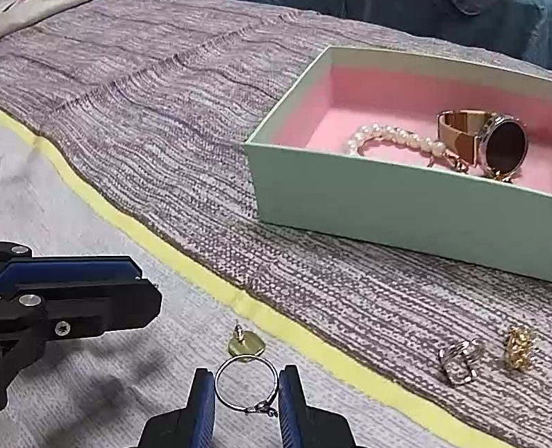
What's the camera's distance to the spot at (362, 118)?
30.5 centimetres.

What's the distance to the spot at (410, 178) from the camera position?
17.6 centimetres.

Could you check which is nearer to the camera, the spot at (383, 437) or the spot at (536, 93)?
The spot at (383, 437).

